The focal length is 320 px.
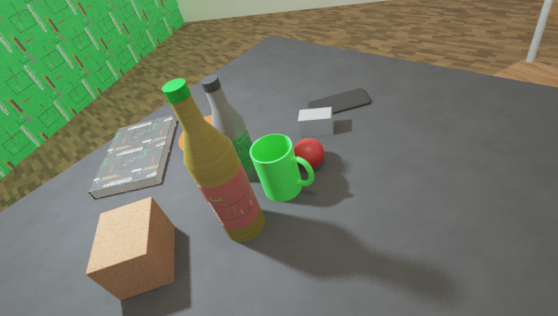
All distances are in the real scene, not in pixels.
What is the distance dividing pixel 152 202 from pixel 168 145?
0.938 ft

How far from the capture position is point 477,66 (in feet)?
7.166

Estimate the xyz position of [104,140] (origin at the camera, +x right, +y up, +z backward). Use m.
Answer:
(-1.407, 0.141, -2.604)

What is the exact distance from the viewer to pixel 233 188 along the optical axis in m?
0.486

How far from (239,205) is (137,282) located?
0.209m

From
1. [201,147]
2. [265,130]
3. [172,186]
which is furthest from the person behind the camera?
[265,130]

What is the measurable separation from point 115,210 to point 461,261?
0.562 m

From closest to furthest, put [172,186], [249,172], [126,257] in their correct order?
[126,257] → [249,172] → [172,186]

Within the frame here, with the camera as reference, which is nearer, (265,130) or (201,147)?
(201,147)

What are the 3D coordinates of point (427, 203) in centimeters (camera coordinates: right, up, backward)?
(25.0, -7.7, -54.3)

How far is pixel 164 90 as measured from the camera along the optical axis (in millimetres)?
393

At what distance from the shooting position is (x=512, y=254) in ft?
1.491

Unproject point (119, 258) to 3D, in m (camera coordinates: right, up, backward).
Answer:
(-0.241, -0.152, -0.488)

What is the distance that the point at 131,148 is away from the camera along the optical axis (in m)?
0.823

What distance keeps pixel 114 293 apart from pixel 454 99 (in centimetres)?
76.9

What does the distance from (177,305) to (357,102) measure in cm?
57.3

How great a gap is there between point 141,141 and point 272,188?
43.6 cm

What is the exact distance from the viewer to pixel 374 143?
0.673 m

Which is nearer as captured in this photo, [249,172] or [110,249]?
[110,249]

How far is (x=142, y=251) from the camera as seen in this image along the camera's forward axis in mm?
487

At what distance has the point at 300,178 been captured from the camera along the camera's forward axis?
62.2cm

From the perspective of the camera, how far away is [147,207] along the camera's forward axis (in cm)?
55.3
